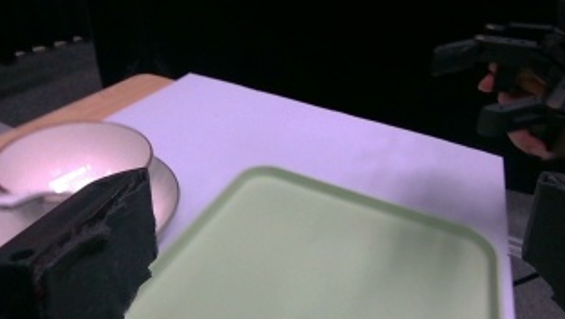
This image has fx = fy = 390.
- Is the separation between the bowl located at (69, 154) and the camera under 50 cm?
- Yep
- Could you tell me how far apart the point at (161, 175) and the point at (556, 157) really are?
- About 37.7 cm
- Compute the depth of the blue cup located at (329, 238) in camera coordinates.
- Not visible
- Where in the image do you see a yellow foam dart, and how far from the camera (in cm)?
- Not in view
